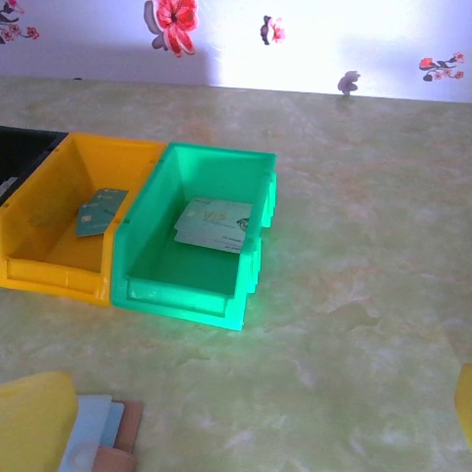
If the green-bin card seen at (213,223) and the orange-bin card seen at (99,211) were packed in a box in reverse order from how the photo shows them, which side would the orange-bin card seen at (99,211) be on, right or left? Right
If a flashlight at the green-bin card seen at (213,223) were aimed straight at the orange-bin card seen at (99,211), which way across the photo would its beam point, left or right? Left
